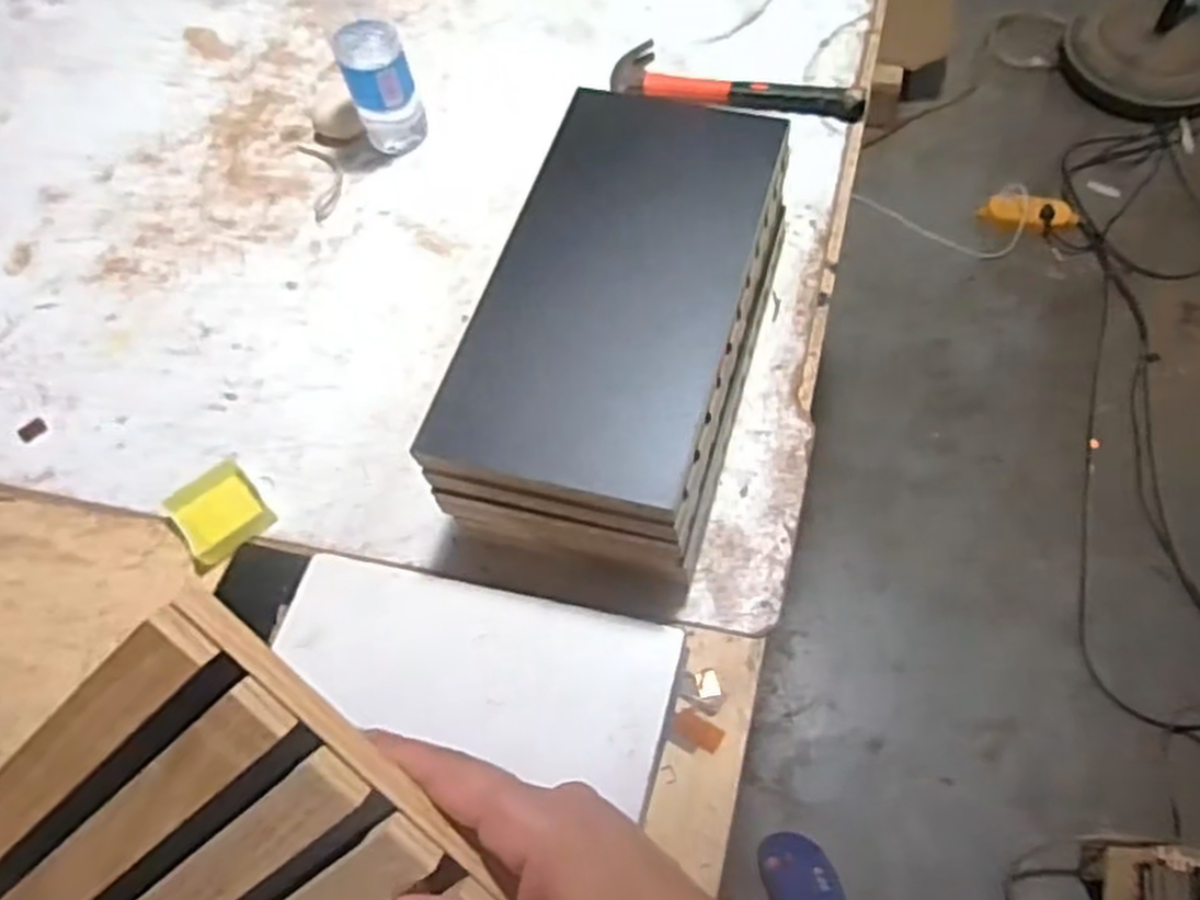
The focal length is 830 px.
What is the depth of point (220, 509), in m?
0.678
